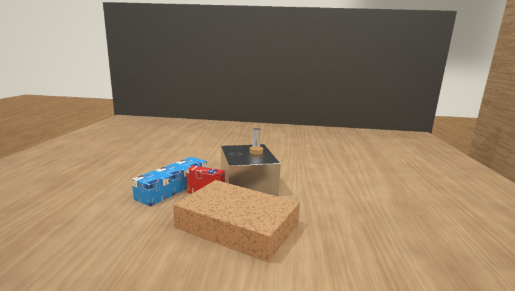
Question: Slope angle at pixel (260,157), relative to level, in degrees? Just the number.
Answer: 1

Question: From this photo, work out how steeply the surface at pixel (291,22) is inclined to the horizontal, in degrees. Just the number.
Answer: 90

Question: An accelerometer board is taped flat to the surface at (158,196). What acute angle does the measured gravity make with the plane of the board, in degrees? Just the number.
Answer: 0

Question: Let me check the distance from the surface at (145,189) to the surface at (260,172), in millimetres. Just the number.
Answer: 200

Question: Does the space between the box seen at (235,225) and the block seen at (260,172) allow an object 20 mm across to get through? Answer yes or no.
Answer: No.

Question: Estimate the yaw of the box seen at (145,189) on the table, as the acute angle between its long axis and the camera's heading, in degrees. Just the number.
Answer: 32

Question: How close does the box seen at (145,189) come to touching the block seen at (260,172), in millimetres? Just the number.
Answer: 31

